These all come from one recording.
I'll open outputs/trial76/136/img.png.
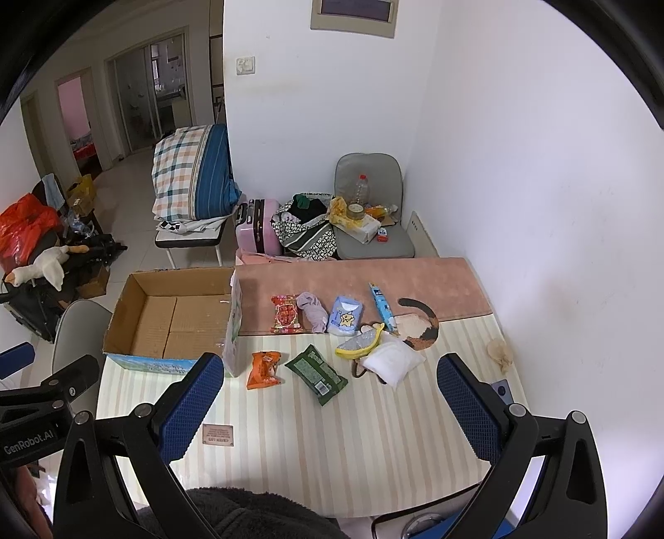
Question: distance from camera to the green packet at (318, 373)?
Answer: 0.524 meters.

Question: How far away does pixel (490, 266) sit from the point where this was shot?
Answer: 0.684 meters.

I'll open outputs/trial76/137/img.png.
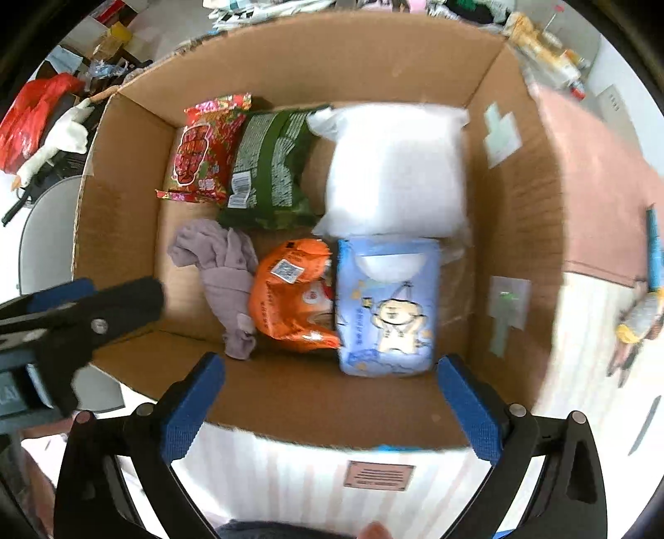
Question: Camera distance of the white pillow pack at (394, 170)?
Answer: 0.142 meters.

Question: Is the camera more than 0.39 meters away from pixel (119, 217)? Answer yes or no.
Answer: No.

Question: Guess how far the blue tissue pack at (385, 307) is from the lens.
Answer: 0.175 meters.

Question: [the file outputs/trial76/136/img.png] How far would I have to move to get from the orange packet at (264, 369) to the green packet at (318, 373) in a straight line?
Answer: 0.115 meters.

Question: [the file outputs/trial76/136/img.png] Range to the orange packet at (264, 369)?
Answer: 0.507 meters.

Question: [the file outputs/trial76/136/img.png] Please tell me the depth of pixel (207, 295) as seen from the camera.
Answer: 0.608 meters.

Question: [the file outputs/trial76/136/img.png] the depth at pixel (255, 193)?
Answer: 1.325 meters.

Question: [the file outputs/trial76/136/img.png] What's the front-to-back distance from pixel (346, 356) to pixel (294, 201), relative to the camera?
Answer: 0.794 meters.

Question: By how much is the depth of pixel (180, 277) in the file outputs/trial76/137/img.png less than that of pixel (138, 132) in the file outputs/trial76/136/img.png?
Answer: 2.685 meters.

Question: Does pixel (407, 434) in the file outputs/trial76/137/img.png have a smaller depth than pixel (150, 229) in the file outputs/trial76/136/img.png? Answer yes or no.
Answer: Yes.

